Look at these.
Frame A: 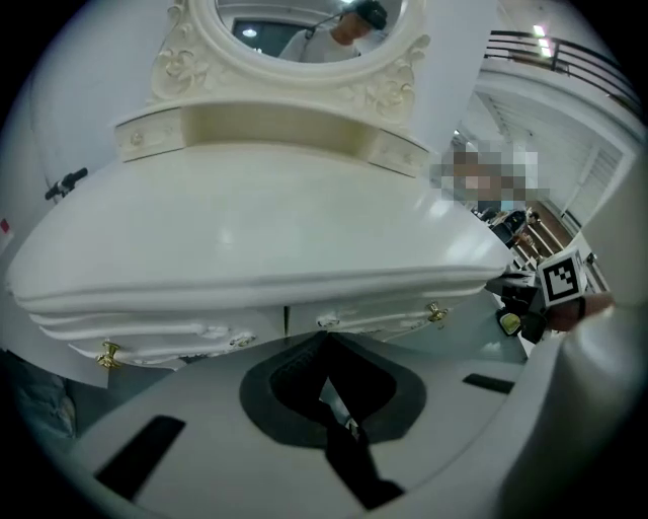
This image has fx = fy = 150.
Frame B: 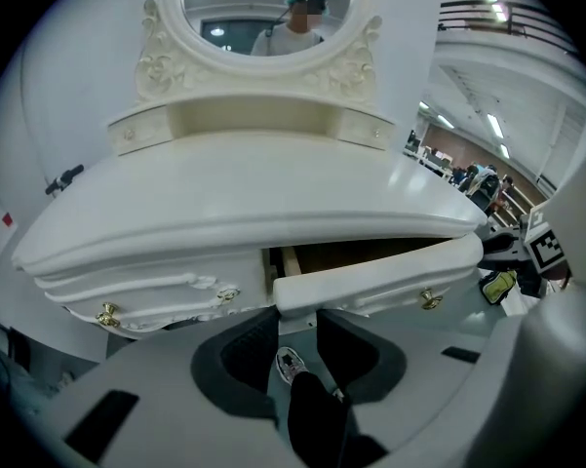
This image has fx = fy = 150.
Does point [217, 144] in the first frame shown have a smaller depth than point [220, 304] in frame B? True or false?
false

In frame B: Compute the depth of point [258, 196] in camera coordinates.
99 mm

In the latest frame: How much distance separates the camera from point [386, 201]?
113 mm

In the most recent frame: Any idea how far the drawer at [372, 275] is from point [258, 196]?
97 mm

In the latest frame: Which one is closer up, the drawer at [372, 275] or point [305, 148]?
the drawer at [372, 275]

